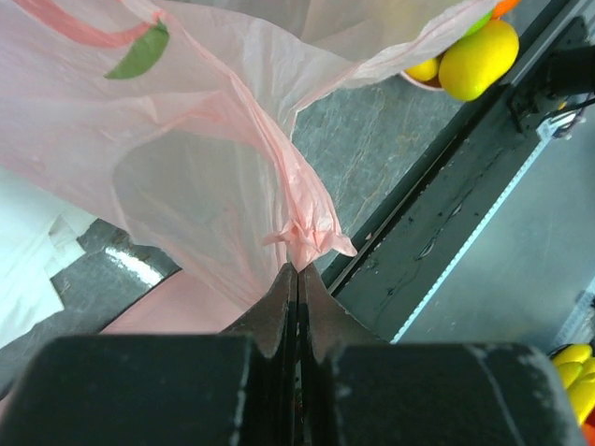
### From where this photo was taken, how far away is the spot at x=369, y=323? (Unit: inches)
17.9

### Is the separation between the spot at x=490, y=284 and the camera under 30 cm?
no

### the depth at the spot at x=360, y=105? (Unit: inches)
15.7

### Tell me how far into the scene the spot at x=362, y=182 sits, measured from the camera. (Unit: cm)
41.8

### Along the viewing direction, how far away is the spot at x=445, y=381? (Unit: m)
0.030

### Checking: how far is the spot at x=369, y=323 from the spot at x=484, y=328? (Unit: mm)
239

